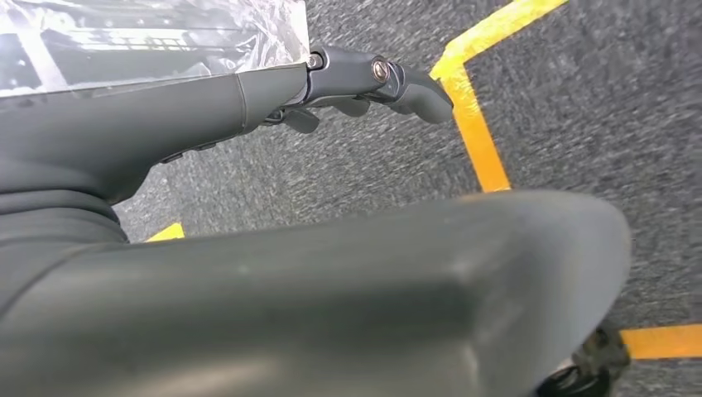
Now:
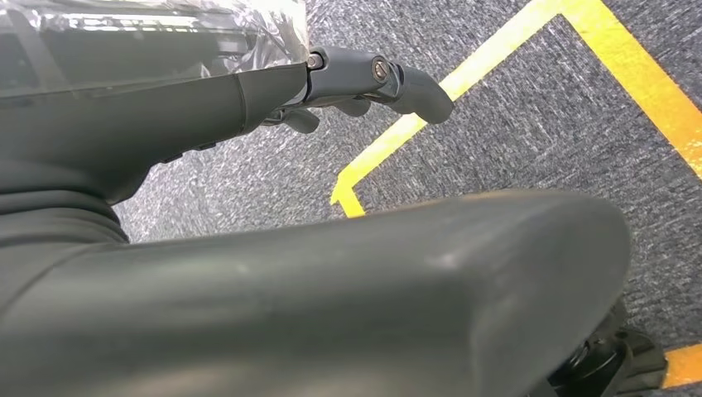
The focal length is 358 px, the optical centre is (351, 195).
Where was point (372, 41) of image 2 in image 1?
out of view
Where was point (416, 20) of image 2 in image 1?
out of view
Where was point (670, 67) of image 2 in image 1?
out of view
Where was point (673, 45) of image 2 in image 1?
out of view
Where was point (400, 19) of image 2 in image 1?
out of view
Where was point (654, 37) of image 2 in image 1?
out of view
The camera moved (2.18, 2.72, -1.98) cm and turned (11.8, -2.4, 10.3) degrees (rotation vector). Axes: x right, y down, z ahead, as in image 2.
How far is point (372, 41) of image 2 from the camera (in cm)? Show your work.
In image 1: out of view, so can't triangulate
Estimated depth ≈ 51.9 cm
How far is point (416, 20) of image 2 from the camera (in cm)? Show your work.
In image 1: out of view, so can't triangulate
Estimated depth ≈ 48.1 cm
